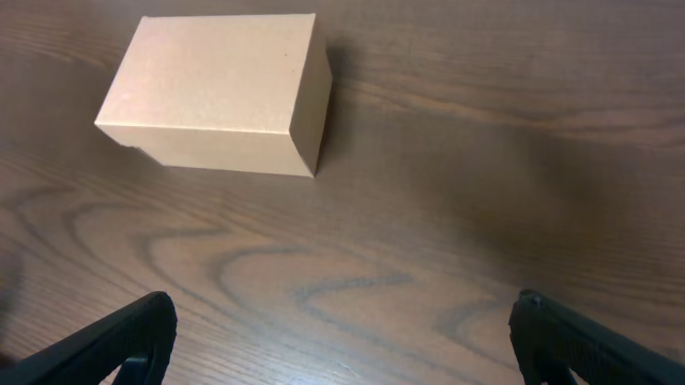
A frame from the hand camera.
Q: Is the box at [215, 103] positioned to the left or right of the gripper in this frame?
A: Left.
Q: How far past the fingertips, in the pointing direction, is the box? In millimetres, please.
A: 239 millimeters.
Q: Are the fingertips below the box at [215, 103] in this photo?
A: Yes.
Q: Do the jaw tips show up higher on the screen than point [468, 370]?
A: Yes.
